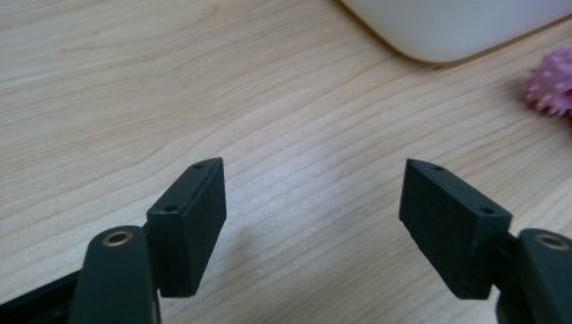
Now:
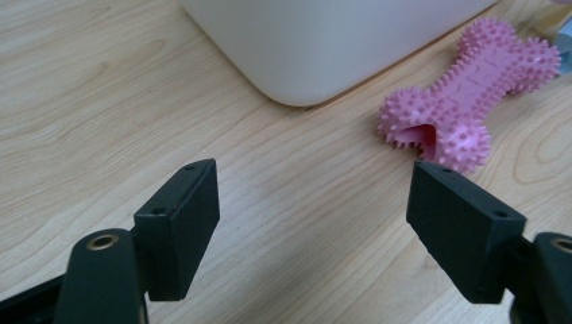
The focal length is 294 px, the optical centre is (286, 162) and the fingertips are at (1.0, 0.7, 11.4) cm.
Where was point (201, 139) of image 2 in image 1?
[322, 85]
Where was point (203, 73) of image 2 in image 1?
[321, 23]
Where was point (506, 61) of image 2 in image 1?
out of view
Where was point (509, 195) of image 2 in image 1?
out of view
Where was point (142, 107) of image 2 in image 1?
[257, 49]
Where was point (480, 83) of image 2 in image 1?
out of view
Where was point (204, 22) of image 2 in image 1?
out of view
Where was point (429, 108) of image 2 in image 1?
out of view
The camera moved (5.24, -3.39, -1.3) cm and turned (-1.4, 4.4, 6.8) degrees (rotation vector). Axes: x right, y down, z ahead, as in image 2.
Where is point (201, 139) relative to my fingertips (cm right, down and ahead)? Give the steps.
Match in image 1: (322, 85)
Lens distortion: small
Corrected for the turn = (322, 85) rotated by (1.4, -4.4, -6.8) degrees = (290, 75)
Shift in x = 290 − 201 = 89 px
Pixels from centre = 290 − 286 = 4 px
Depth = (focal length × move right − pixels from centre × move ahead) / shift = (294 × 5.24 − 4 × (-1.3)) / 89 = (1540.56 − (-5.2)) / 89 = 1545.76 / 89 = 17.4 cm
Right of the camera = (x − centre x) × depth / focal length = (201 − 286) × 17.4 / 294 = -5.0 cm
Down from the camera = (y − centre y) × depth / focal length = (139 − 162) × 17.4 / 294 = -1.4 cm
Offset = (right, down, depth) − fingertips = (-5.0, -1.4, 17.4) − (1.0, 0.7, 11.4) = (-6.0, -2.1, 6.0) cm
Would closing now pinch that exact spot? no
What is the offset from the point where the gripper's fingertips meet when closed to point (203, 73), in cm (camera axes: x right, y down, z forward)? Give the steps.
Match in image 1: (321, 23)
Lens distortion: small
Corrected for the turn = (321, 23) rotated by (1.4, -4.4, -6.8) degrees = (281, 13)
Shift in x = 281 − 203 = 78 px
Pixels from centre = 281 − 286 = -5 px
Depth = (focal length × move right − pixels from centre × move ahead) / shift = (294 × 5.24 − (-5) × (-1.3)) / 78 = (1540.56 − 6.5) / 78 = 1534.06 / 78 = 19.7 cm
Right of the camera = (x − centre x) × depth / focal length = (203 − 286) × 19.7 / 294 = -5.6 cm
Down from the camera = (y − centre y) × depth / focal length = (73 − 162) × 19.7 / 294 = -6.0 cm
Offset = (right, down, depth) − fingertips = (-5.6, -6.0, 19.7) − (1.0, 0.7, 11.4) = (-6.6, -6.7, 8.3) cm
Would closing now pinch that exact spot? no
